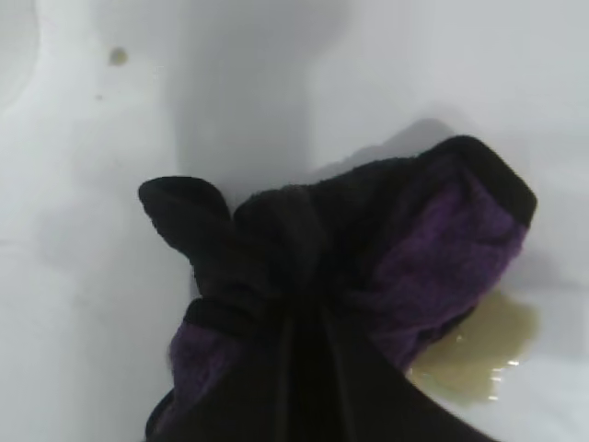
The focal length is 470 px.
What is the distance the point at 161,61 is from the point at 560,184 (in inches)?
5.58

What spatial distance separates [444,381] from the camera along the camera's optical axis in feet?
0.479

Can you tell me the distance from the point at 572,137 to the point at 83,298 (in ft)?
0.588

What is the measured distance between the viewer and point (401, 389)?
0.077 meters

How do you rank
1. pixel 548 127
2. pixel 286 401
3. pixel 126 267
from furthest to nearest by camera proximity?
1. pixel 126 267
2. pixel 548 127
3. pixel 286 401

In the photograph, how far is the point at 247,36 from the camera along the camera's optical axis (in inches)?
6.60

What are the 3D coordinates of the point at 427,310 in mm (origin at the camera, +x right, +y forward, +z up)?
(36, 133, -28)

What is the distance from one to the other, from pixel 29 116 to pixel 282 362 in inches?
6.49

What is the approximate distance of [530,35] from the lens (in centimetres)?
14.2

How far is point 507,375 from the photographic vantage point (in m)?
0.143

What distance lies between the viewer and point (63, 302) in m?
0.188

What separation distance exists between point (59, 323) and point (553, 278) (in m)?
0.178

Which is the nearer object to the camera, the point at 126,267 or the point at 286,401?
the point at 286,401

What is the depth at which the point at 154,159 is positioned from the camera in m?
0.178

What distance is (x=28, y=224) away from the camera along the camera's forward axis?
193 mm

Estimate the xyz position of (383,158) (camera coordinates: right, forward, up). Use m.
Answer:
(0.028, 0.154, 0.017)

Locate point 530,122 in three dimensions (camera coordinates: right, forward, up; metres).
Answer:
(0.069, 0.142, 0.026)

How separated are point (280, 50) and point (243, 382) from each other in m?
0.120

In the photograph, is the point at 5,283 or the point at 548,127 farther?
the point at 5,283

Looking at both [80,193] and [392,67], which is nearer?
[392,67]

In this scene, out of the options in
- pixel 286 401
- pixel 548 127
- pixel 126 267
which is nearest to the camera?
pixel 286 401

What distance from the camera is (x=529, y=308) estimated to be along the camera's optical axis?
0.142 meters

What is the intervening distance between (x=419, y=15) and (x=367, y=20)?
1.6 cm
